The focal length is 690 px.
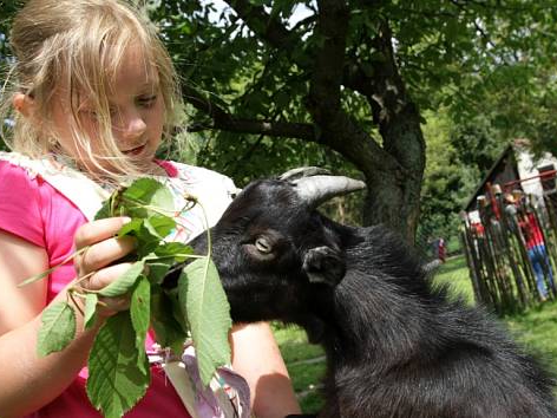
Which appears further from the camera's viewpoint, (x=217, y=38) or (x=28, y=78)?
(x=217, y=38)

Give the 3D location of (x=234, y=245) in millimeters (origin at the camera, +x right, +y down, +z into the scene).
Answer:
(-149, 121, 2344)

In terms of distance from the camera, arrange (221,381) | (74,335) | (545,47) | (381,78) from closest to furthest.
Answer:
(74,335), (221,381), (381,78), (545,47)

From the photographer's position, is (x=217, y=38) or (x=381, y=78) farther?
(x=381, y=78)

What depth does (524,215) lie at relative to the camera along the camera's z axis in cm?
1176

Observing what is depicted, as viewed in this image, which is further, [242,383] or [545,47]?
[545,47]

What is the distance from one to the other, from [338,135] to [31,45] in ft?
12.0

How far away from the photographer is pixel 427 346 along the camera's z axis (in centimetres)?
242

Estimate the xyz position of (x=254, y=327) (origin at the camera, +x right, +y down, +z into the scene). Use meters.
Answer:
(-0.08, 0.39, 2.29)

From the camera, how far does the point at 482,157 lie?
38030 mm

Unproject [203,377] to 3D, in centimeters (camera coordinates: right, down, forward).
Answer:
(-16, 35, 146)

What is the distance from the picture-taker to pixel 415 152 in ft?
19.0

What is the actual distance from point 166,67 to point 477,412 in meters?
1.44

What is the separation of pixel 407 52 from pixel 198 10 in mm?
2298

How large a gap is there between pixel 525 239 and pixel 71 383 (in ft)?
36.8

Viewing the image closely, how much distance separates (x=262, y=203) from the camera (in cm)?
238

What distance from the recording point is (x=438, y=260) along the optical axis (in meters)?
3.03

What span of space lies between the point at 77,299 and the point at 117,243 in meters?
0.14

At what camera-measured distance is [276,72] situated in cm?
570

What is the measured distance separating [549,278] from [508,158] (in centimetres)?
2592

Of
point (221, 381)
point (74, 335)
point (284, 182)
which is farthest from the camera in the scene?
point (284, 182)

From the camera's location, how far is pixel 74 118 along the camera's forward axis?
1842 mm

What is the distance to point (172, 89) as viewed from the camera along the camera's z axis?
2192 mm
